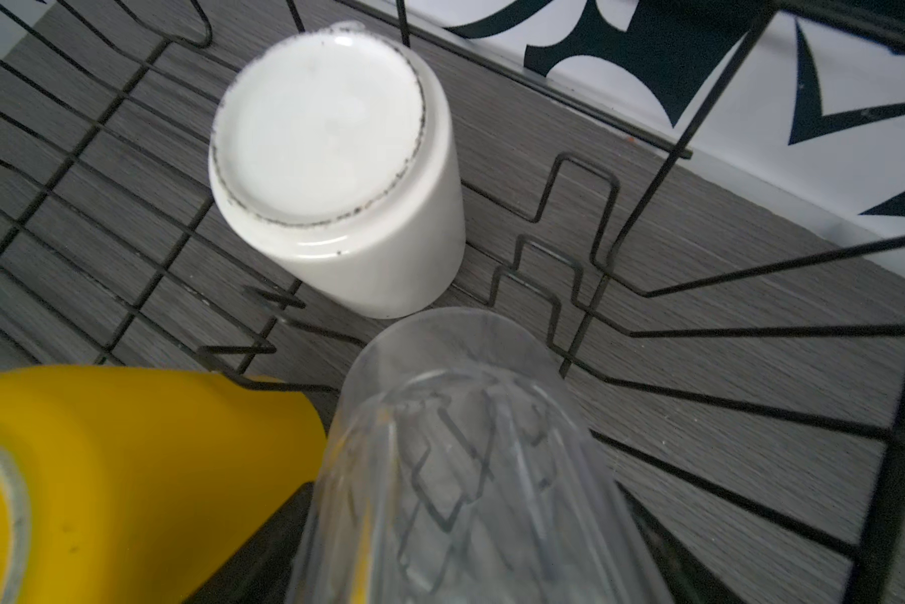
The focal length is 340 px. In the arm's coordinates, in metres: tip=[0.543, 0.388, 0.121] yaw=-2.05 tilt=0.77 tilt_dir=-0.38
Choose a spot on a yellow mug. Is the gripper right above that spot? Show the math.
Yellow mug: pixel (130, 471)
Where the gripper would land: (481, 460)
Offset right in the image ≈ -0.077 m
Offset up in the image ≈ 0.007 m, after correcting for the viewing angle (in raw pixels, the point is below the landing spot)
Image right, in the arm's axes = (cos(yaw), sin(yaw)) = (cos(-2.05), sin(-2.05)) = (-0.461, -0.887)
Image up, in the arm's axes = (-sin(yaw), cos(yaw)) = (0.887, -0.461)
Move = offset right × image right + offset up × image up = -0.077 × (-0.461, -0.887) + 0.007 × (0.887, -0.461) = (0.042, 0.065) m
New position = tip + move = (0.543, 0.388) + (0.042, 0.065) = (0.585, 0.453) m
Distance to move = √(0.042² + 0.065²) = 0.077 m
Lined up (within 0.02 m)? 0.077 ≥ 0.02, so no
